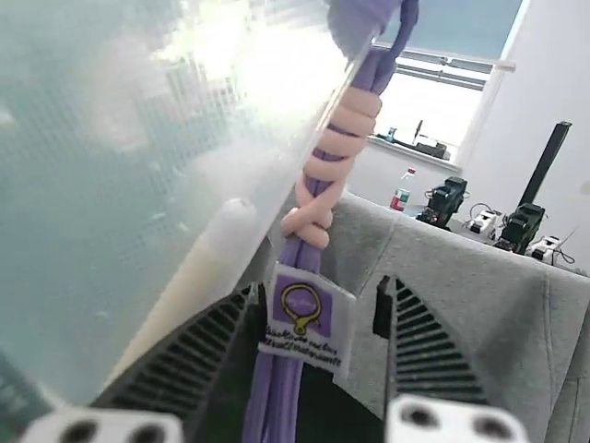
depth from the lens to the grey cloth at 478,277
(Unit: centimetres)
53.8 cm
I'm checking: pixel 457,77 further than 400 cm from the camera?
No
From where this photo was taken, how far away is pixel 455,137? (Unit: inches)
106.7 in
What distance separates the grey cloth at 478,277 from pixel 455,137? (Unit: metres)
2.402 m
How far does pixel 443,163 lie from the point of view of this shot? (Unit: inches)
107.4 in
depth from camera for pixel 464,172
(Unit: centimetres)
258.0 cm
